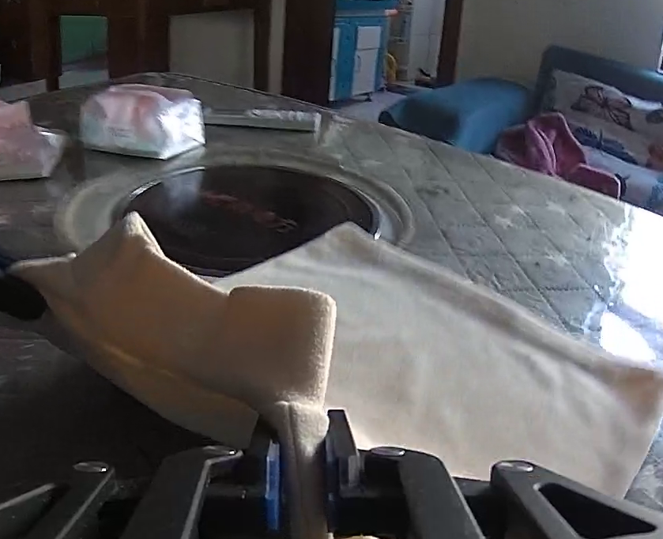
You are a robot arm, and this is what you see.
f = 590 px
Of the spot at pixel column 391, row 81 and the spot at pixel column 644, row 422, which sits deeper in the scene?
spot at pixel column 391, row 81
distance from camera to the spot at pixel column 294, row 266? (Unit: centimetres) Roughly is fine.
43
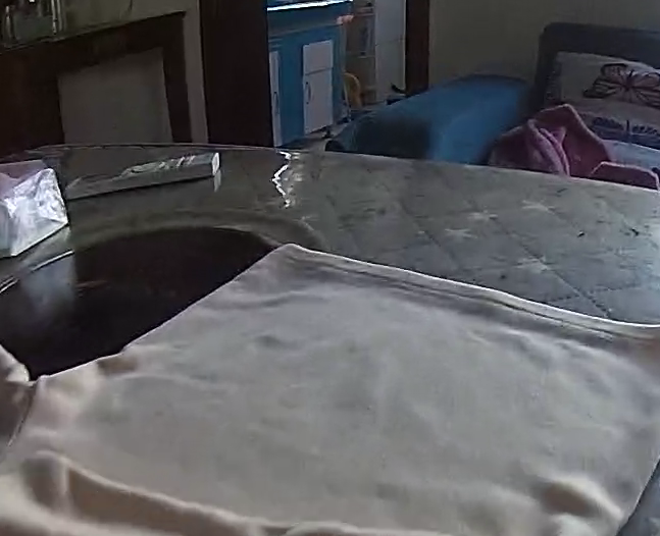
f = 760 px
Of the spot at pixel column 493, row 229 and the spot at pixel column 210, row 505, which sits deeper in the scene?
spot at pixel column 493, row 229
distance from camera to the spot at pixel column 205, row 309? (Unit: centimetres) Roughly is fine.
44
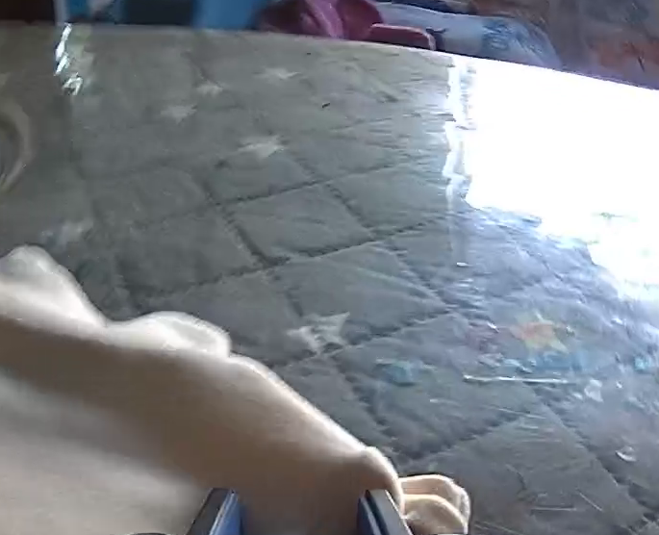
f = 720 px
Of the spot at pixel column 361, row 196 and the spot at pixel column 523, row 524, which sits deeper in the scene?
spot at pixel column 361, row 196
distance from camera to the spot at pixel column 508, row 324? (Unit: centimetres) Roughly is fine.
25
